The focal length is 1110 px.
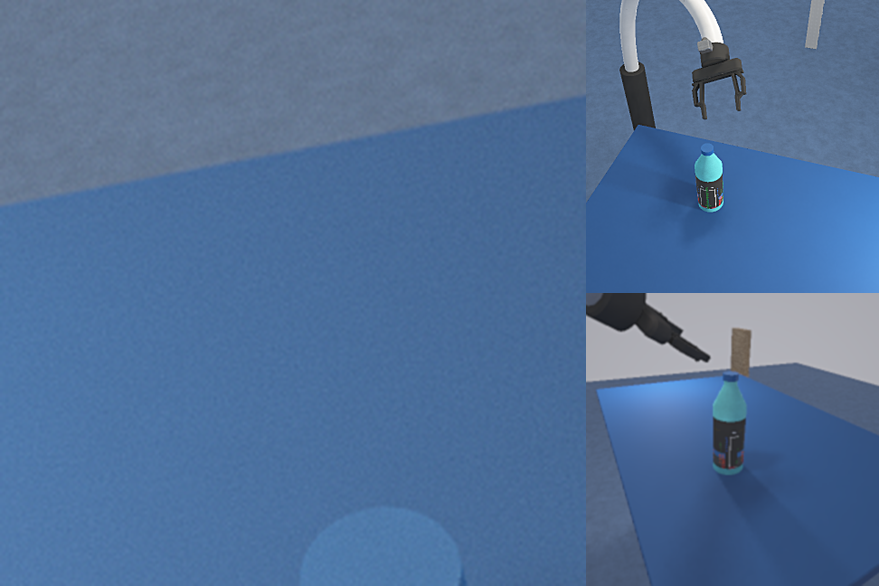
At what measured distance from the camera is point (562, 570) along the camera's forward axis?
1.487 ft

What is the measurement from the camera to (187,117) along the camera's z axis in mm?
2678

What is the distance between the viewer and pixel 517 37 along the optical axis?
2548 mm

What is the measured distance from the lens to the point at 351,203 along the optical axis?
671mm

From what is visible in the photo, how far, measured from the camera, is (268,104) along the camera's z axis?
2.624 meters
